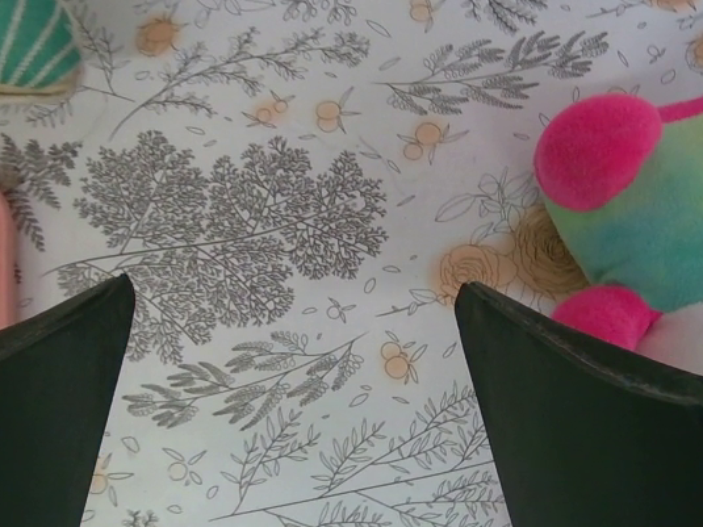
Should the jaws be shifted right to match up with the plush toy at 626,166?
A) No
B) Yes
B
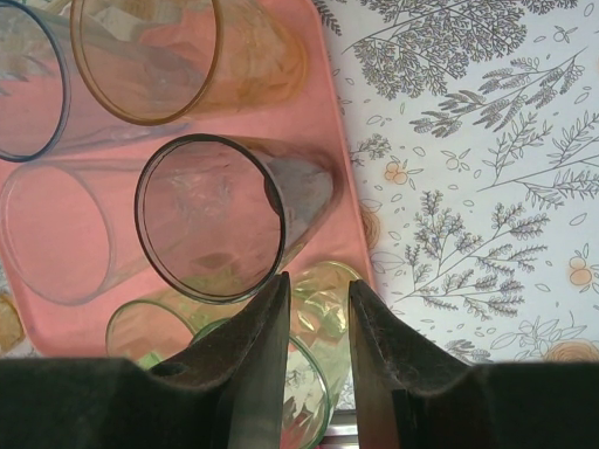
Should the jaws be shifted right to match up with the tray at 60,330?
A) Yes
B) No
B
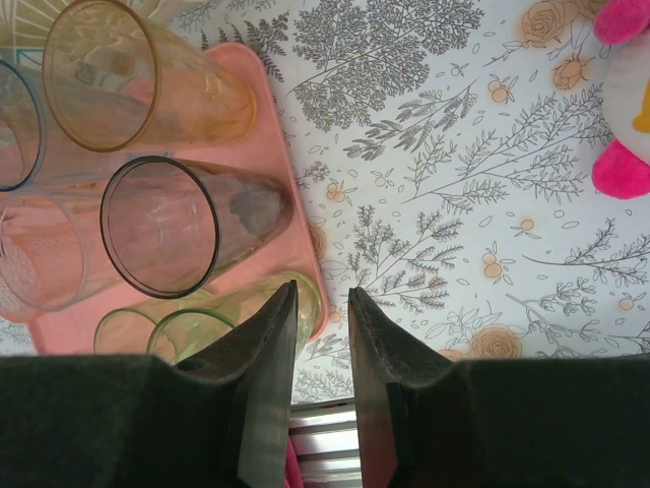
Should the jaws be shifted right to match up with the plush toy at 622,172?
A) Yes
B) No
A
